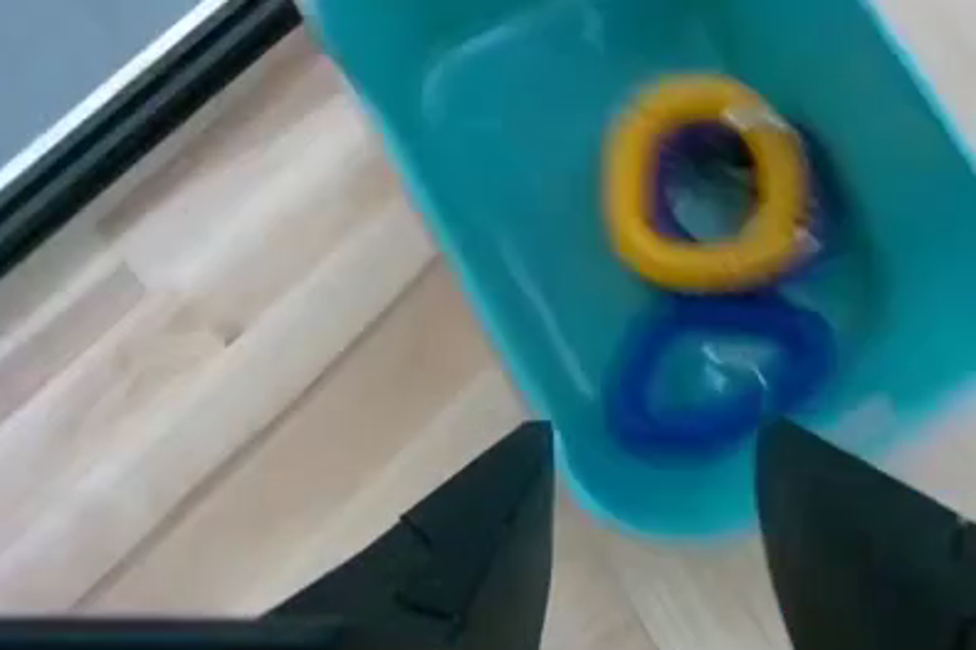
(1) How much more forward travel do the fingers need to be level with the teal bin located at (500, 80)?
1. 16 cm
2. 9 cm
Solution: 1. 16 cm
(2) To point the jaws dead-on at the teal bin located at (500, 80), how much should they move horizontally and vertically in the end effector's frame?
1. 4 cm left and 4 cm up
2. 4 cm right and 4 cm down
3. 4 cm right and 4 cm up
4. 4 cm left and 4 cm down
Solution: 1. 4 cm left and 4 cm up
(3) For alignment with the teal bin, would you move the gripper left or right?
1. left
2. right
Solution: 1. left
